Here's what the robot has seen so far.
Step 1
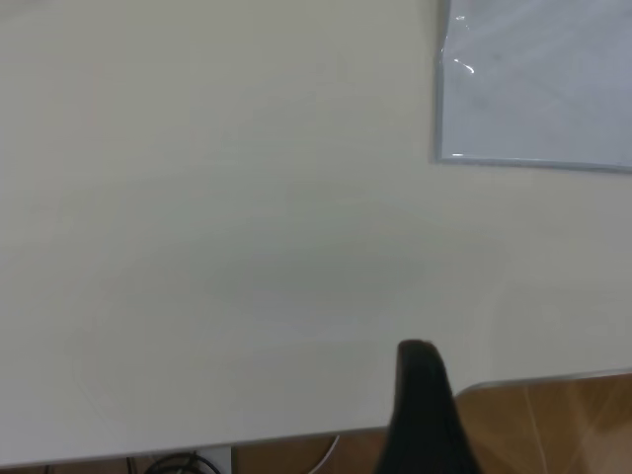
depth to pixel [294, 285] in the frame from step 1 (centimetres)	48.8
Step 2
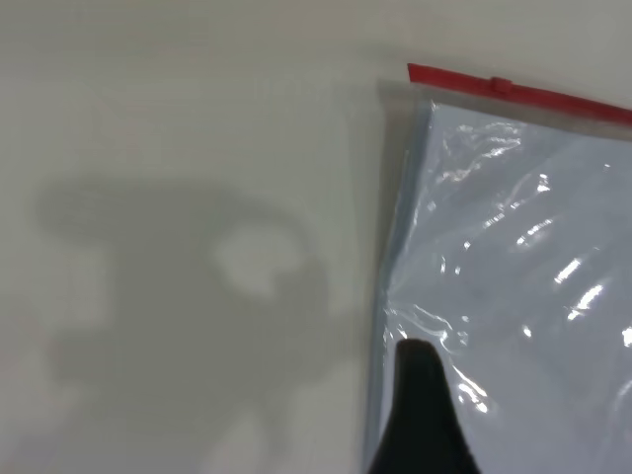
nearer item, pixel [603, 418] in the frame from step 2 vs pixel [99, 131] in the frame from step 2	pixel [99, 131] in the frame from step 2
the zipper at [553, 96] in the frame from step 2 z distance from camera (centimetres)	35.7
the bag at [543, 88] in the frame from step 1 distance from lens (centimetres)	56.9
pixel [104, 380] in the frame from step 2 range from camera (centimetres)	29.1
